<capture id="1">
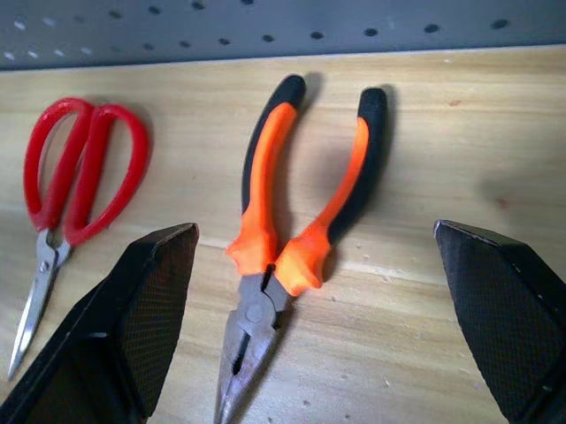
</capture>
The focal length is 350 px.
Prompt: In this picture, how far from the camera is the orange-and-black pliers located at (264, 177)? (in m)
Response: The orange-and-black pliers located at (264, 177) appear at a camera distance of 0.156 m.

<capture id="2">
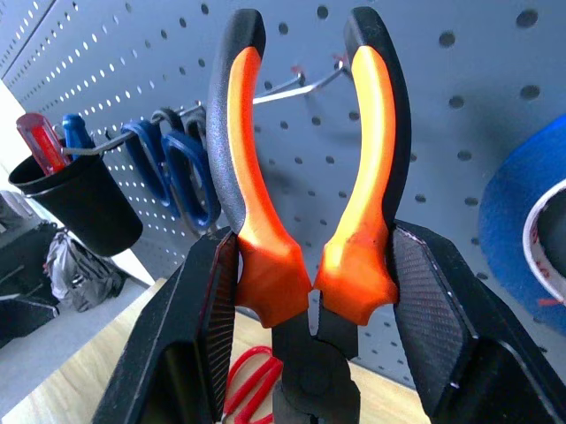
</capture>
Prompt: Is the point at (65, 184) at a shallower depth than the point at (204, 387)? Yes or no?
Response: No

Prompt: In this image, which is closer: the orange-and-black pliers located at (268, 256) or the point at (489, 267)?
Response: Between the orange-and-black pliers located at (268, 256) and the point at (489, 267), the lens is nearest to the orange-and-black pliers located at (268, 256).

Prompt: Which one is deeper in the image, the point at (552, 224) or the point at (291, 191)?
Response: Of the point at (291, 191) and the point at (552, 224), the more remote from the camera is the point at (291, 191).

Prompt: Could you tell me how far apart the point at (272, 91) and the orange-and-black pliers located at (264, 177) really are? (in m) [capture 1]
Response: Going straight from the point at (272, 91) to the orange-and-black pliers located at (264, 177) covers 0.050 m.

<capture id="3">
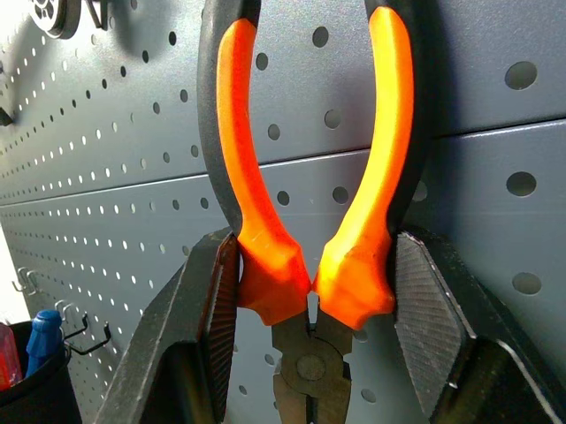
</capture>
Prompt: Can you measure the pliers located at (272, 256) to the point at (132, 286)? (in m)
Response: As the crow flies, the pliers located at (272, 256) to the point at (132, 286) is 0.182 m.

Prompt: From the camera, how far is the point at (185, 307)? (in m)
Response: Along the camera's viewing axis, the point at (185, 307) is 0.066 m out.

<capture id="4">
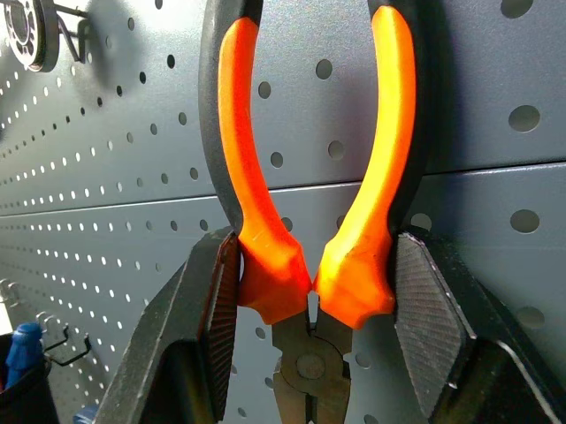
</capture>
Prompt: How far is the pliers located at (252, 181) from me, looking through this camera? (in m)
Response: The camera depth at the pliers located at (252, 181) is 0.080 m.

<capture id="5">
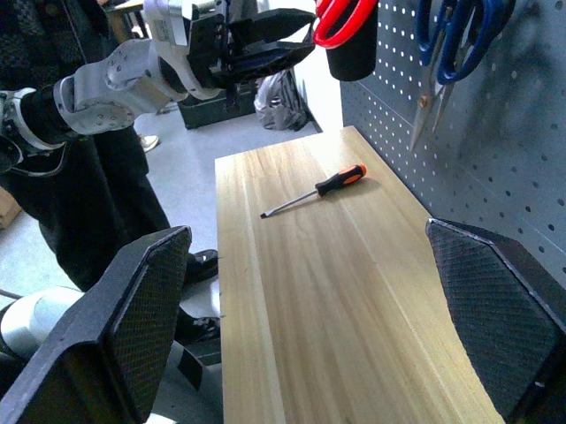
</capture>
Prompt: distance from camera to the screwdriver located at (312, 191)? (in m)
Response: The depth of the screwdriver located at (312, 191) is 0.548 m.

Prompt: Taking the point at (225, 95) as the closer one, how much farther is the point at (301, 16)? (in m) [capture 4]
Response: The difference in camera distance, the point at (301, 16) minus the point at (225, 95), is 0.032 m.

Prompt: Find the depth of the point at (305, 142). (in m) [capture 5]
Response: The estimated depth of the point at (305, 142) from the camera is 0.696 m.

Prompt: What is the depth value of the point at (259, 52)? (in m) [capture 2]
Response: The point at (259, 52) has a depth from the camera of 0.099 m.

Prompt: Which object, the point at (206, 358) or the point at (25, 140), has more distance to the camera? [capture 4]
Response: Given the point at (206, 358) and the point at (25, 140), the farther one from the lens is the point at (25, 140).

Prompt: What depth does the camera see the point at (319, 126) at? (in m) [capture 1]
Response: As far as I can tell, the point at (319, 126) is 0.164 m from the camera.

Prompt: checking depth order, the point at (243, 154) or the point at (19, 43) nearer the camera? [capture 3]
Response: In the depth comparison of the point at (243, 154) and the point at (19, 43), the closer one is the point at (243, 154).

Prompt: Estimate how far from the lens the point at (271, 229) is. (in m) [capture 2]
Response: The distance between the lens and the point at (271, 229) is 0.086 m.

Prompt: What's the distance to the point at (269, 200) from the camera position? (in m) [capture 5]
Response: The point at (269, 200) sits 0.568 m from the camera.

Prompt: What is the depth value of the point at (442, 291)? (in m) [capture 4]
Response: The camera is separated from the point at (442, 291) by 0.066 m.

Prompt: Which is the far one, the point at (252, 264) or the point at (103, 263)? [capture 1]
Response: Of the two, the point at (252, 264) and the point at (103, 263), the farther is the point at (103, 263).

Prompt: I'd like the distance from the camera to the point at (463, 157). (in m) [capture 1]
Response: The point at (463, 157) appears at a camera distance of 0.140 m.

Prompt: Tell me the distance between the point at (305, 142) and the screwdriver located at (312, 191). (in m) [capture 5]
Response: Straight-line distance, the point at (305, 142) to the screwdriver located at (312, 191): 0.182 m.

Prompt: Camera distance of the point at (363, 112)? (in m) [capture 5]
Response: Along the camera's viewing axis, the point at (363, 112) is 0.638 m out.

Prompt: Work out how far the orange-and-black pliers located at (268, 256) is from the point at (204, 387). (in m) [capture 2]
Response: The distance of the orange-and-black pliers located at (268, 256) from the point at (204, 387) is about 0.032 m.

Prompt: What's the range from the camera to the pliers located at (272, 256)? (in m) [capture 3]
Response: Relative to the camera, the pliers located at (272, 256) sit at a depth of 0.082 m.

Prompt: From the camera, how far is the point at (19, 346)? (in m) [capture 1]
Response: The distance between the lens and the point at (19, 346) is 0.196 m.

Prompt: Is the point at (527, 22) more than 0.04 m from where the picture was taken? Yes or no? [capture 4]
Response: Yes

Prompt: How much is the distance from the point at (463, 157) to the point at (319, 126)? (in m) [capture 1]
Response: As the crow flies, the point at (463, 157) to the point at (319, 126) is 0.063 m.

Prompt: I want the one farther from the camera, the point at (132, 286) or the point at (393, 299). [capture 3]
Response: Checking the point at (132, 286) against the point at (393, 299), the farther from the camera turns out to be the point at (132, 286).

